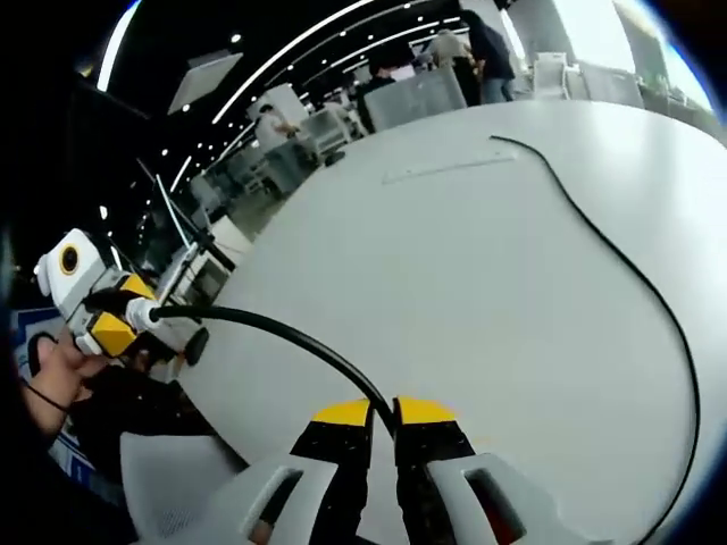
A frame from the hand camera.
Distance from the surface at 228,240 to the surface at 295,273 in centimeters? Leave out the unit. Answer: 175.4
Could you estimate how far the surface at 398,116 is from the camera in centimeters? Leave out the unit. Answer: 91.7
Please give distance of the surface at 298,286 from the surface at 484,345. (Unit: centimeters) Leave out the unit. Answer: 31.2
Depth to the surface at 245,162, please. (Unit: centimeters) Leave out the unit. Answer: 430.3
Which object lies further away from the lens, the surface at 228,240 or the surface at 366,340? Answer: surface at 228,240
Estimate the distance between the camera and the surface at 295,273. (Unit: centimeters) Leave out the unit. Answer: 43.4
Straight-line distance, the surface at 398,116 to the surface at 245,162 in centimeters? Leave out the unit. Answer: 487.5
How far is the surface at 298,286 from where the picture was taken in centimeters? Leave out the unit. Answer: 40.0
